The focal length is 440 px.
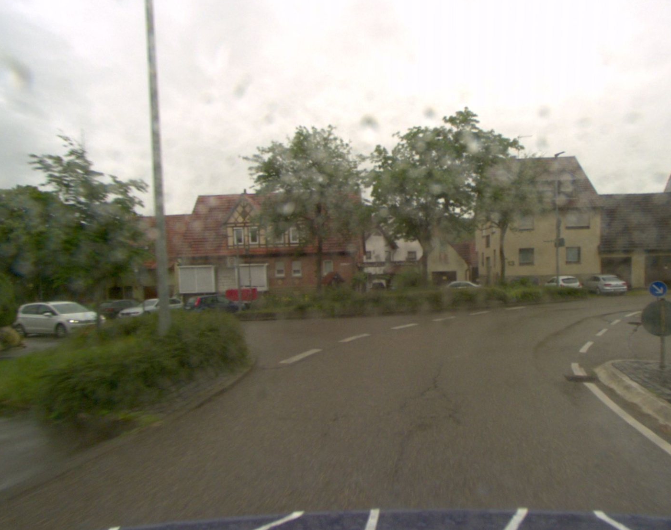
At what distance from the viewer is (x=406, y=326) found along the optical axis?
49.7 feet

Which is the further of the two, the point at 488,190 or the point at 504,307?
the point at 488,190

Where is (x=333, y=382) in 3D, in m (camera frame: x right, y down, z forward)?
(0.01, 1.99, 7.25)

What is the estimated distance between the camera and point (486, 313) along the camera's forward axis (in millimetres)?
18912

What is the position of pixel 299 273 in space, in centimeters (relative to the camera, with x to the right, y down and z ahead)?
(-288, 82, 3783)

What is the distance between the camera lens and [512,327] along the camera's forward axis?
14.3 meters

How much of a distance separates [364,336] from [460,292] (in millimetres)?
9989

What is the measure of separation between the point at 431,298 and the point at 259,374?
1448cm

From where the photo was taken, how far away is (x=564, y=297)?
23.3 m

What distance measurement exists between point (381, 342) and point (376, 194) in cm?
1248

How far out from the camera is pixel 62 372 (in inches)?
259

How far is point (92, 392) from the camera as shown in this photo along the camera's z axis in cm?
513

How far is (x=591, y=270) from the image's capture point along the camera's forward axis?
3386 centimetres

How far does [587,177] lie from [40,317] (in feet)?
130

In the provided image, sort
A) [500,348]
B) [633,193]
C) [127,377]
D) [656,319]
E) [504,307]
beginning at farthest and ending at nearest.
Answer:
1. [633,193]
2. [504,307]
3. [500,348]
4. [656,319]
5. [127,377]

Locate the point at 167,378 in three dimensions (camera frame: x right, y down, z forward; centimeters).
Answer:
(-208, 145, 567)

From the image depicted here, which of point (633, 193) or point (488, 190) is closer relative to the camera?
point (488, 190)

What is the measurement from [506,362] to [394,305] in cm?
1378

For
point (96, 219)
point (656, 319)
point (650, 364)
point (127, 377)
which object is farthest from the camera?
point (96, 219)

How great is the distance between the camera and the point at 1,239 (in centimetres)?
3957

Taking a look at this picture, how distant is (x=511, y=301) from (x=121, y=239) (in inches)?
726

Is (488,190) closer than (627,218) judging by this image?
Yes

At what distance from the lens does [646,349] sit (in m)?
9.70
